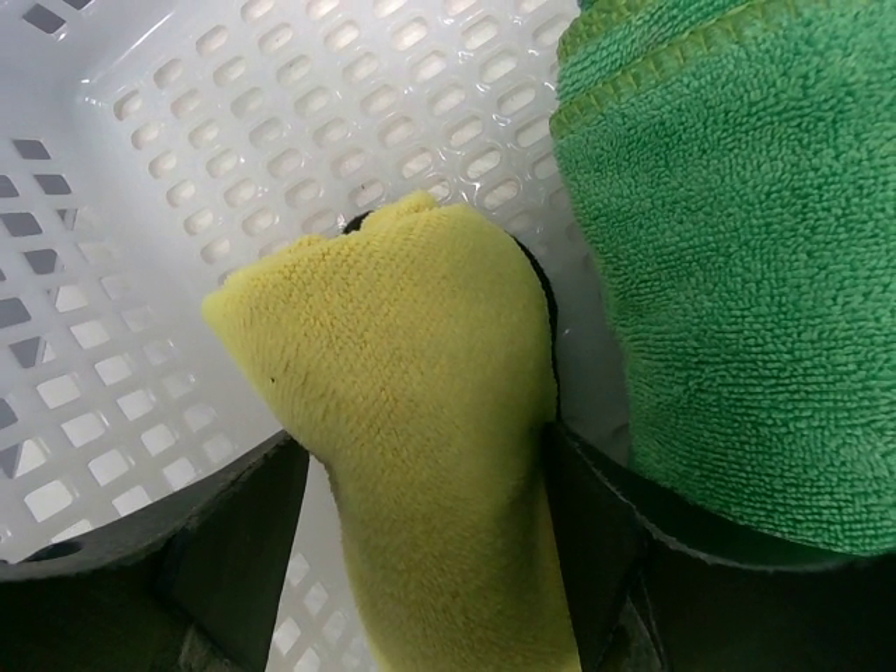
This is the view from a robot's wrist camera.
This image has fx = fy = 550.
(1) How far from the tips of my gripper is the white perforated plastic basket located at column 280, row 126?
Solution: 0.095 m.
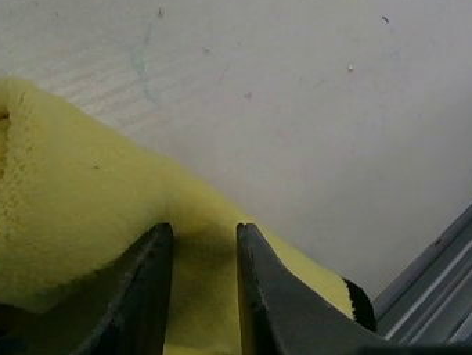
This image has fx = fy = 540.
(2) How far from the tips of my gripper is the yellow towel located at column 44, row 221?
Solution: 0.048 m.
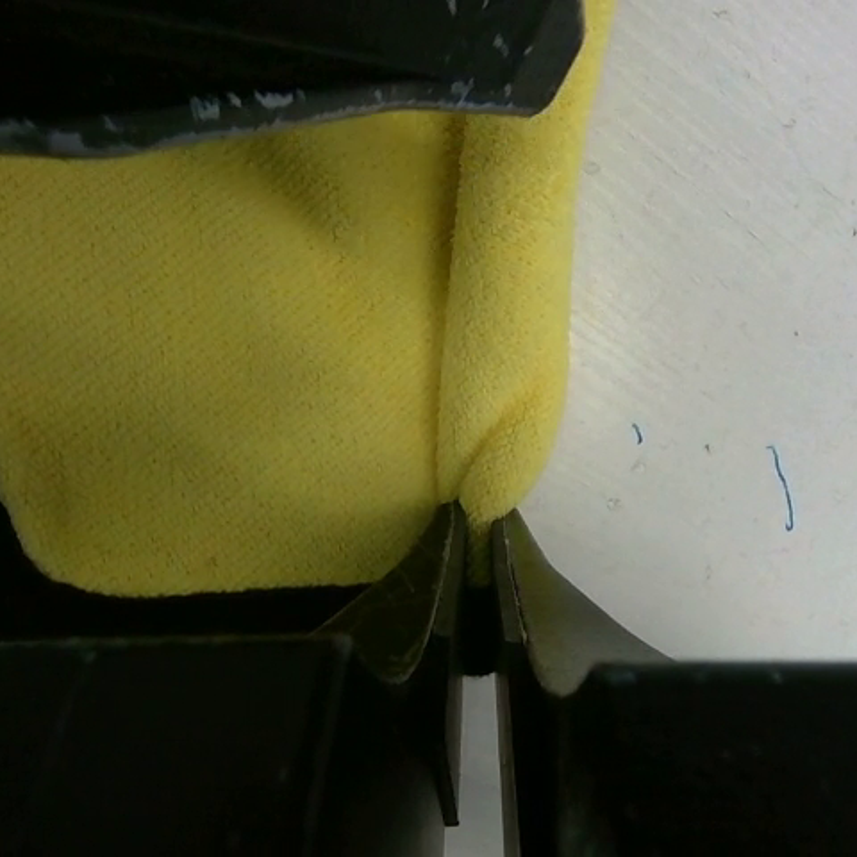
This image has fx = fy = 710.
(3) How far from the tips of my gripper is the yellow towel located at column 259, row 356?
Solution: 0.056 m.
